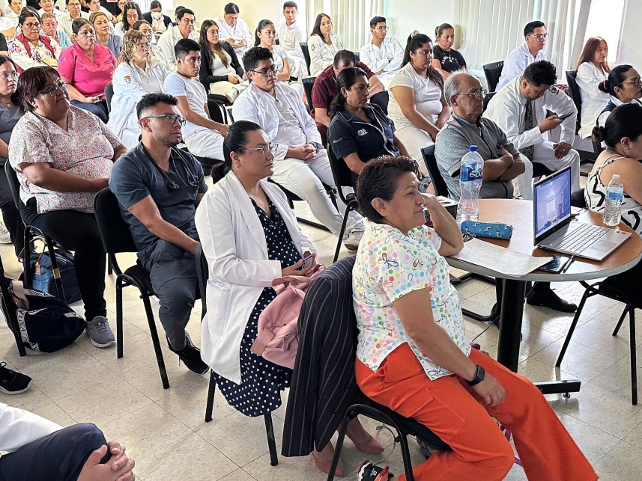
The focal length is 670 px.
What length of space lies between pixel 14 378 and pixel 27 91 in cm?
134

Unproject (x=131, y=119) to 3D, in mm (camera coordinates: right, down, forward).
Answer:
(-1430, -914, 5072)

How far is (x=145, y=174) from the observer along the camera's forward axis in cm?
288

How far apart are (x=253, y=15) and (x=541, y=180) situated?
35.2 feet

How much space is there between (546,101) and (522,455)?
304cm

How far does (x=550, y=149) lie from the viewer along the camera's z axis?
13.9 feet

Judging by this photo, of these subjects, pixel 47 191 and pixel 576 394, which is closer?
pixel 576 394

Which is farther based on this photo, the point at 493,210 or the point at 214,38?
the point at 214,38

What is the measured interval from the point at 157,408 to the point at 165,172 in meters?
1.03

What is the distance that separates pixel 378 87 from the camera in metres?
5.96

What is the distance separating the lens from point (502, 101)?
4.14 m

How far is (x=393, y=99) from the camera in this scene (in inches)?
201

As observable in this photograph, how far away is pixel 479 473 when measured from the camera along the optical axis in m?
1.78

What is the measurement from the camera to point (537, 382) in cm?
274

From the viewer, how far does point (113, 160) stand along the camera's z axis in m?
3.47

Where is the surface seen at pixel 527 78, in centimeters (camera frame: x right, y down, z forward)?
(121, -94, 392)

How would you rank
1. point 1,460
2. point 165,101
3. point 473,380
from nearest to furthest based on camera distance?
point 1,460 → point 473,380 → point 165,101

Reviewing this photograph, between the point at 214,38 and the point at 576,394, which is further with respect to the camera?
the point at 214,38

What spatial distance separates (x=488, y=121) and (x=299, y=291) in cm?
186

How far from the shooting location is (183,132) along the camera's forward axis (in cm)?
498

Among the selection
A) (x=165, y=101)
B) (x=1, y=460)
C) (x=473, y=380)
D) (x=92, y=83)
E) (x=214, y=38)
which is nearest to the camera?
(x=1, y=460)

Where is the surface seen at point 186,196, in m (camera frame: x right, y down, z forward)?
(-0.61, -0.20, 3.06)

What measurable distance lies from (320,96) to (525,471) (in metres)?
3.51
